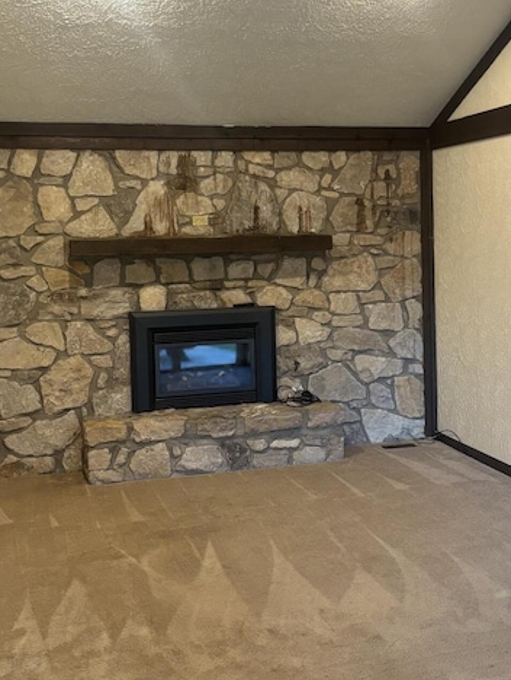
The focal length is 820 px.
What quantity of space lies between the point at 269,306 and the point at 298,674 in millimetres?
3078

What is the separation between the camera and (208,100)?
5169 millimetres

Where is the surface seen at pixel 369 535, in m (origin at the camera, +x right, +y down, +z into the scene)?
(0.57, 0.96, 4.17)

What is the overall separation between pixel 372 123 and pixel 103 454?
9.34ft

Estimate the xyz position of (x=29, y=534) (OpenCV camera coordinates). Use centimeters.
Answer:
(-115, 98, 437)

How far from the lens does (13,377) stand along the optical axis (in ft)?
17.5

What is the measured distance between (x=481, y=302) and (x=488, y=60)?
1538 millimetres

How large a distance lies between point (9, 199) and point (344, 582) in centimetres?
313

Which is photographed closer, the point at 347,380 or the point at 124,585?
the point at 124,585

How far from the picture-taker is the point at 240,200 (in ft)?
18.3

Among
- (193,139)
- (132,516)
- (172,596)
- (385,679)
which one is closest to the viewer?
(385,679)

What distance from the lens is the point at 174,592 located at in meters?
3.62

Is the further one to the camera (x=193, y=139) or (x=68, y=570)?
(x=193, y=139)

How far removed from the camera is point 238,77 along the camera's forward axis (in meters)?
4.95

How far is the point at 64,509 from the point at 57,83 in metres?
2.45

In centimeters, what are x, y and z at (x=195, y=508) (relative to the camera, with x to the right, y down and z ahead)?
(-33, 92, 468)

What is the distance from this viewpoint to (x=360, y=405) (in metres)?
5.93

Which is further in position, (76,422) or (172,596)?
(76,422)

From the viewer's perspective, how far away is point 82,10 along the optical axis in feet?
13.6

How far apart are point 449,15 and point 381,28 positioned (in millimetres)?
396

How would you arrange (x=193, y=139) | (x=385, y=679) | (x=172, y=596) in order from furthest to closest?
1. (x=193, y=139)
2. (x=172, y=596)
3. (x=385, y=679)

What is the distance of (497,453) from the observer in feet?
17.0

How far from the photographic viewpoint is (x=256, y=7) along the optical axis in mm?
4292
